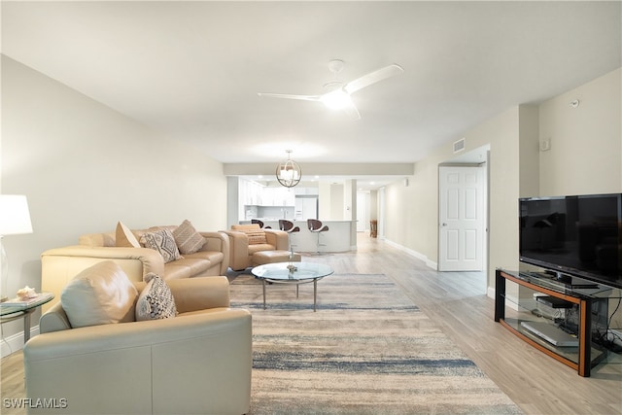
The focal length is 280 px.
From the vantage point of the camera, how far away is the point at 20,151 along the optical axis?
2.52 m

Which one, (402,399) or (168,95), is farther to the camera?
(168,95)

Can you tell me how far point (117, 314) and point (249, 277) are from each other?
3713 millimetres

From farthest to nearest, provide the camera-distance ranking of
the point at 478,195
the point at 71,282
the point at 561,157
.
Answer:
the point at 478,195 → the point at 561,157 → the point at 71,282

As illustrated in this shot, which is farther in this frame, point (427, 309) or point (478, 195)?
point (478, 195)

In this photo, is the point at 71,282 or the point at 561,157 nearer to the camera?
the point at 71,282

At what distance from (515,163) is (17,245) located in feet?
17.2

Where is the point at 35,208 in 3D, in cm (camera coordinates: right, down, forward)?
(-258, 1, 264)

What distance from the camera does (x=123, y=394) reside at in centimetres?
133

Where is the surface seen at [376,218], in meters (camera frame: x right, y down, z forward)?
(3.16, 0.51, 13.58)

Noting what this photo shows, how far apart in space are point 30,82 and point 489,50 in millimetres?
3990

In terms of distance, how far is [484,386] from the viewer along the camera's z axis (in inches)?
77.3

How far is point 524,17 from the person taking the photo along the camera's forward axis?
1.85 metres

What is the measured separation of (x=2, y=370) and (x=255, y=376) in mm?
1909

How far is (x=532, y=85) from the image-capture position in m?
2.85

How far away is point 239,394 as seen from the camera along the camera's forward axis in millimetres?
1495

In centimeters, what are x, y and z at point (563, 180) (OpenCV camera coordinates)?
(277, -30, 310)

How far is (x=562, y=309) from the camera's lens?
9.06 feet

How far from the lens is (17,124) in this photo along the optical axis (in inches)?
97.9

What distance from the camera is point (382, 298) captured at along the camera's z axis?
3877mm

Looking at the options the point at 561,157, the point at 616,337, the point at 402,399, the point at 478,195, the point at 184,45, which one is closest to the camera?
the point at 402,399

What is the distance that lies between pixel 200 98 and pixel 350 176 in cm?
506

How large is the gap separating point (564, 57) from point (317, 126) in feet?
9.04
